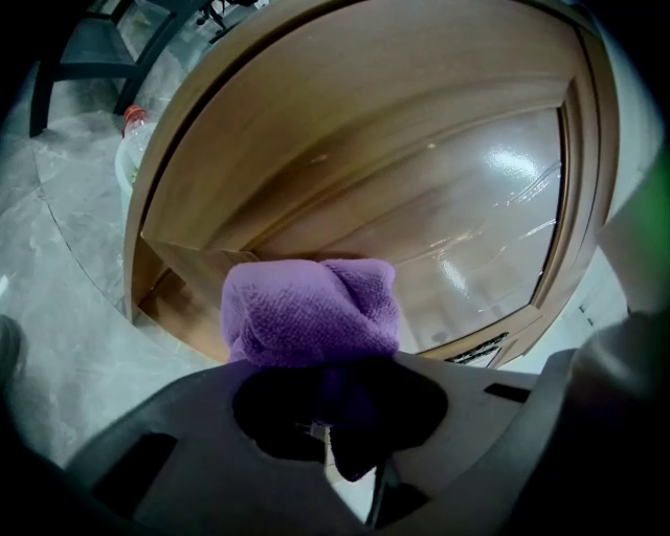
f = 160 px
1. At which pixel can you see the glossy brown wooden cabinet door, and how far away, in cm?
[419, 200], 6.8 cm
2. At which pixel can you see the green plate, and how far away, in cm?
not in frame
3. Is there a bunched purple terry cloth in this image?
yes
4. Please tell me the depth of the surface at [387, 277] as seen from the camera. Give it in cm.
8.4
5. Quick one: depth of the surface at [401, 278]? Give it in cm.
9.9
